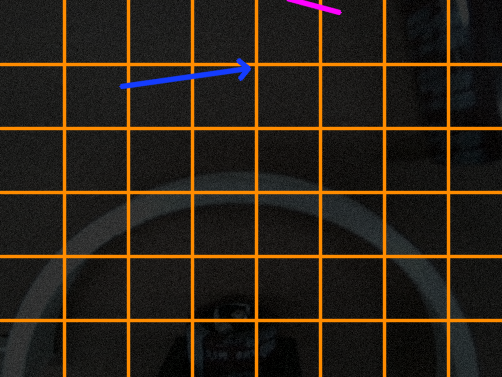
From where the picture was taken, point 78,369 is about 16.6 cm away.
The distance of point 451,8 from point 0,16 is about 14.0 cm.
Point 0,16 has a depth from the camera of 14.6 cm.
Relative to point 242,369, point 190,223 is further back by 2.4 cm.
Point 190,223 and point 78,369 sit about 7.7 cm from each other.
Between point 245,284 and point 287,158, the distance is 4.9 cm.
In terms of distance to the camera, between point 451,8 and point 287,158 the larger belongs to point 287,158.
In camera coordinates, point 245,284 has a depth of 15.7 cm.
